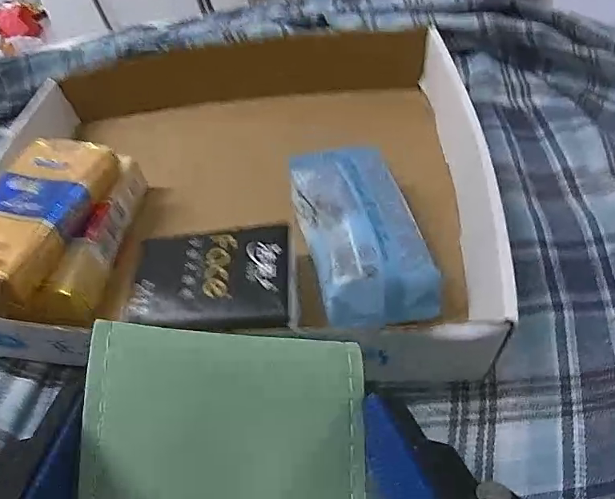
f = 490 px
> Where along the depth axis is point 301,245, counting from the camera? Give it in centimeters.
21.5 cm
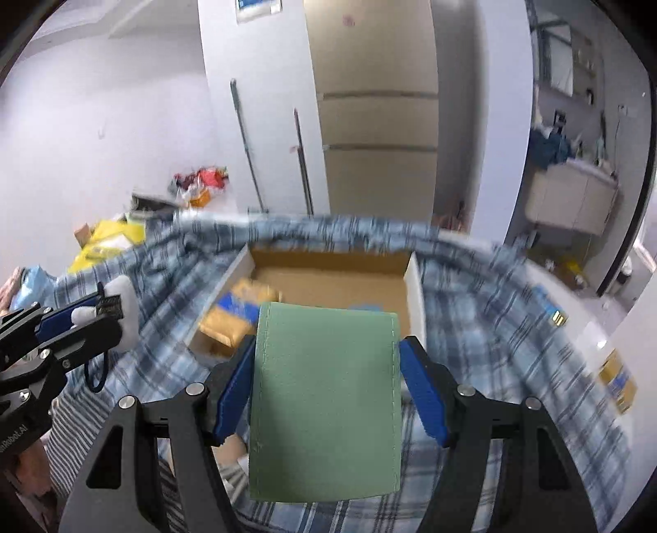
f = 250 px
> Where along the depth axis is point 393,201, counting from the camera? Give it in centimeters.
116.4 cm
